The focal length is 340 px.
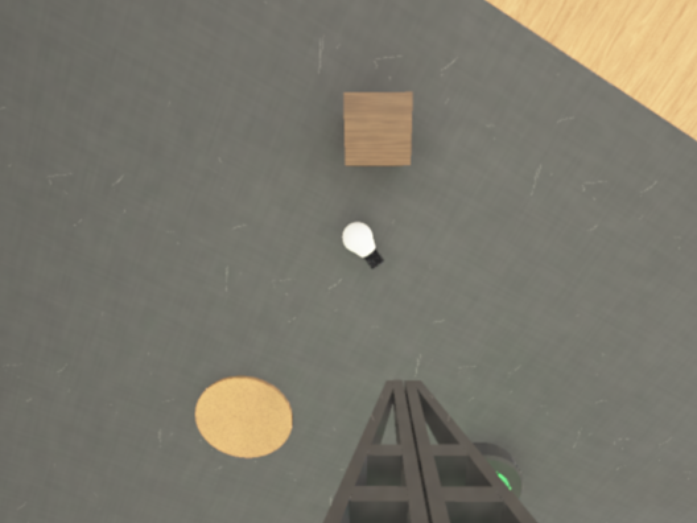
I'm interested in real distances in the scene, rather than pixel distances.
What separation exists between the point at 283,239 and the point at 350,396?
17.2 centimetres

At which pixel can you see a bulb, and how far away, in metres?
(362, 243), 0.273 metres

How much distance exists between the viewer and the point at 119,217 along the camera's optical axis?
29.9 cm

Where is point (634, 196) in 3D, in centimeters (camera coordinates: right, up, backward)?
(24.4, 5.5, -27.7)

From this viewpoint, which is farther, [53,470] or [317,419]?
[53,470]

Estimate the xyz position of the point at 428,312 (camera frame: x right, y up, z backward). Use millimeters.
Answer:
(76, -49, -311)

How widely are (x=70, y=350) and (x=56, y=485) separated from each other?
6.92 inches

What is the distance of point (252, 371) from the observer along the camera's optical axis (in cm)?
33.4

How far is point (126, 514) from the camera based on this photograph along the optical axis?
388 mm

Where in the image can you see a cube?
[378, 128]

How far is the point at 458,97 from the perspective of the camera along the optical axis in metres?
0.264

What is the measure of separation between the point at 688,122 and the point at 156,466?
1.608 m

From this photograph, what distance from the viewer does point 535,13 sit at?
0.990m

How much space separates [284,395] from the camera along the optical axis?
34.0 cm

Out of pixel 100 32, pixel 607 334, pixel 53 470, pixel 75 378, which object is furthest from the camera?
pixel 53 470

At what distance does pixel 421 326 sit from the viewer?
1.034ft

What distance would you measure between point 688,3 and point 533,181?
1.284 m

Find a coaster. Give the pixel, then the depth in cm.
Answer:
[244,416], 34.3 cm

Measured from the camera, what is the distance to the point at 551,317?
1.011 feet
